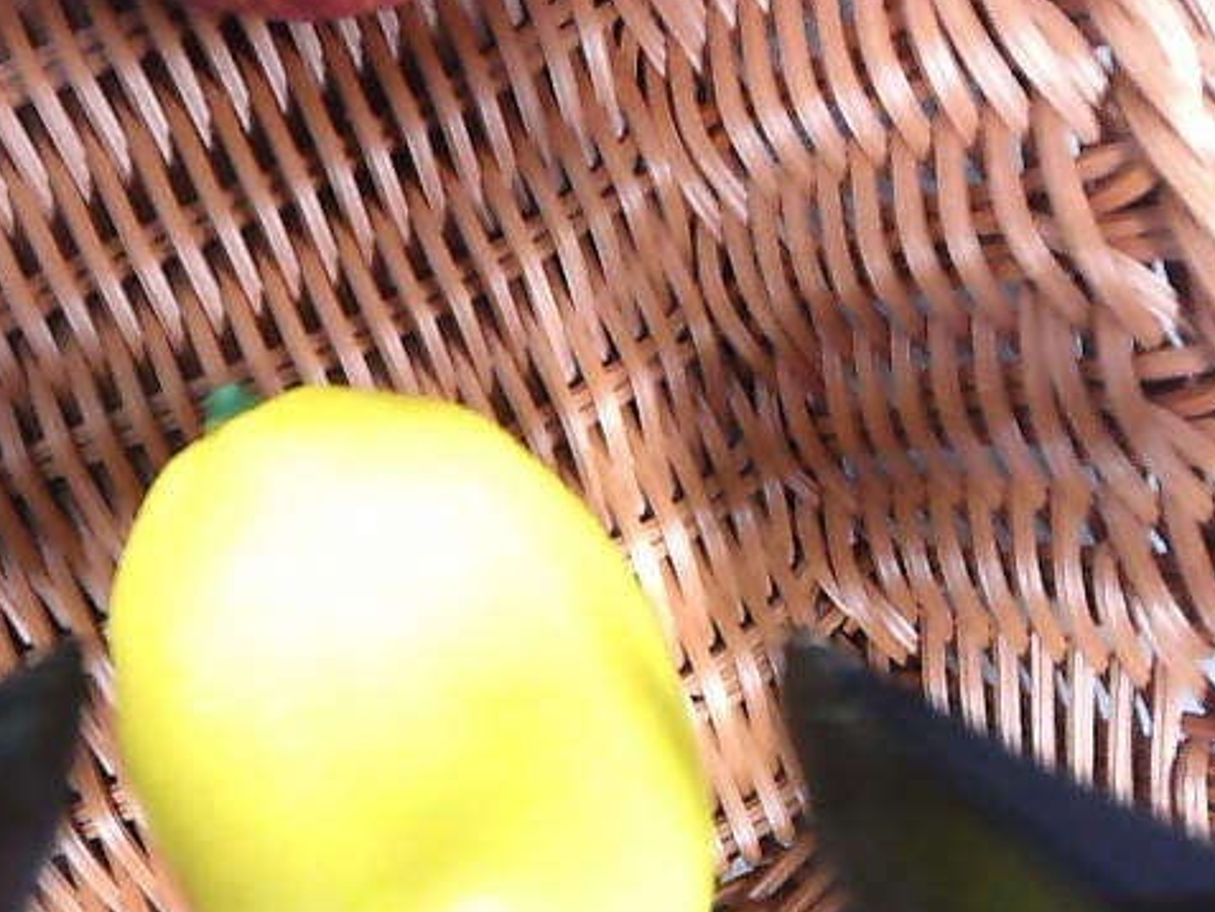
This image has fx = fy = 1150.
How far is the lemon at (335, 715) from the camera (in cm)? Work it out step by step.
True span ~ 5.0 cm
Edges: (118, 715), (686, 715)
Apparent span = 686 - 118 = 568 px
Depth = focal length * true span / apparent span = 1150 * 5.0 / 568 = 10.1 cm
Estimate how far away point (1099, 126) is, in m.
0.115
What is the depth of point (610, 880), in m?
0.095
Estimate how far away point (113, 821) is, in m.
0.161
